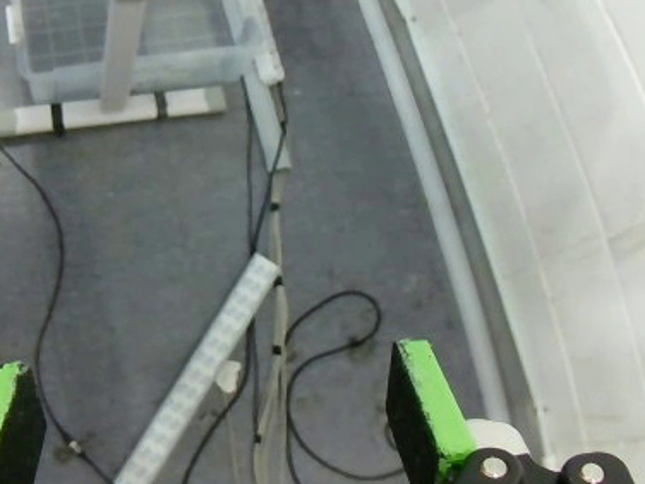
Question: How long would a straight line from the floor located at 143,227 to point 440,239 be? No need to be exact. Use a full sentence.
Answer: distance from the floor located at 143,227 to point 440,239 is roughly 0.7 m

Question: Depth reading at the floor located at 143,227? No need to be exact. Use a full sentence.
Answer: The floor located at 143,227 lies at roughly 1.2 m from the camera.

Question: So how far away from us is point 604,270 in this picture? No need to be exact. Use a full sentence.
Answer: Point 604,270 is at a depth of 1.1 m.

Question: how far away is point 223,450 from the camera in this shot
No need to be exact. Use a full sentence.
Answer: Measured from the camera, point 223,450 is 1.2 m away.

